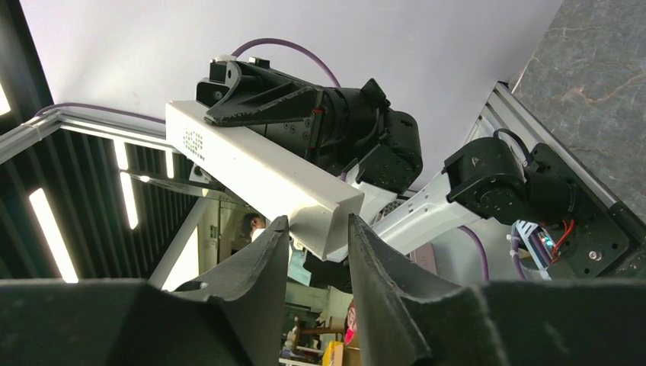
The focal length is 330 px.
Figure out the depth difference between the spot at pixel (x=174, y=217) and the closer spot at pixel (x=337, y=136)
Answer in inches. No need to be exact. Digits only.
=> 157
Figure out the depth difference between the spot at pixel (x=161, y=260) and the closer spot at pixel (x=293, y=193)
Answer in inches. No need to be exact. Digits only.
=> 159
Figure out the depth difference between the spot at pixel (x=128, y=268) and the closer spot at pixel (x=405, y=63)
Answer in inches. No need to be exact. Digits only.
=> 114
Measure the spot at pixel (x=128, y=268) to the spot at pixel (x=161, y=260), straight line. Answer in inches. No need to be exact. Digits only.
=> 27
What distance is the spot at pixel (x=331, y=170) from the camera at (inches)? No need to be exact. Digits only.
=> 15
